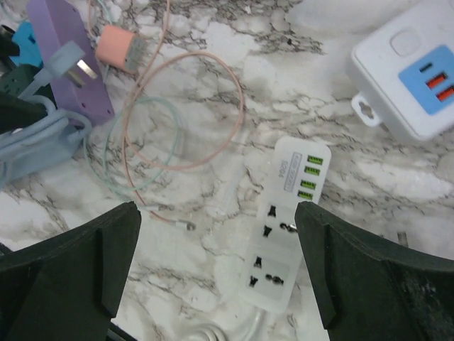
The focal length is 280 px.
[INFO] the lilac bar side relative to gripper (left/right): left
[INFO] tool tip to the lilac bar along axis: 0.249 metres
